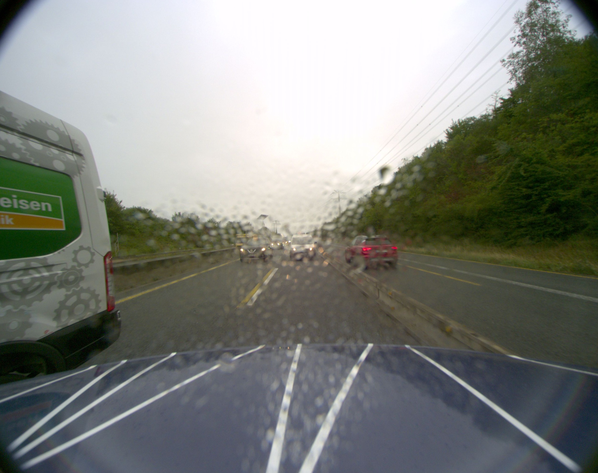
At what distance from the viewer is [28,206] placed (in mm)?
1637

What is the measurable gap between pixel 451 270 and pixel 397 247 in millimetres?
4055

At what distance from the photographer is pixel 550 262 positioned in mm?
9248

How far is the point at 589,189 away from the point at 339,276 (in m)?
11.8

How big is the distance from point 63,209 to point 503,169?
1853 cm

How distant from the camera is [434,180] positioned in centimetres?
2830

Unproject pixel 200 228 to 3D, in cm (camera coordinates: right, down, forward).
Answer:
(-3244, -338, 6810)

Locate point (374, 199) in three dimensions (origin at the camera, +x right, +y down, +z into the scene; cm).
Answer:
(1761, -934, 4977)

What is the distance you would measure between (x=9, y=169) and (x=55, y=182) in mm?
278

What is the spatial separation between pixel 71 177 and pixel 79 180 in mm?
65

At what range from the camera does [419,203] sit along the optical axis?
25.7m

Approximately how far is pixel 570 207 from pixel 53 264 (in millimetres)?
17378

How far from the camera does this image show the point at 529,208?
37.3 feet

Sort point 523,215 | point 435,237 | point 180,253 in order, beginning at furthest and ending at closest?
point 180,253 > point 435,237 > point 523,215

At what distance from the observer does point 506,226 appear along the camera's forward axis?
42.1ft

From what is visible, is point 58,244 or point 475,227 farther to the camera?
point 475,227

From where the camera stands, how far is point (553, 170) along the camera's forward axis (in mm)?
10904

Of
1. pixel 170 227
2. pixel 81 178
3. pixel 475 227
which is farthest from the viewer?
pixel 170 227

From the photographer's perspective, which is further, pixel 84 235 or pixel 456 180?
pixel 456 180

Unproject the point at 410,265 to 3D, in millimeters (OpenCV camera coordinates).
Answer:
(3463, 830, 6618)

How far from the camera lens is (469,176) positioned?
840 inches

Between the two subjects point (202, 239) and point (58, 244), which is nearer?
point (58, 244)

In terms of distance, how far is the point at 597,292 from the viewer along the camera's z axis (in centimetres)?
538
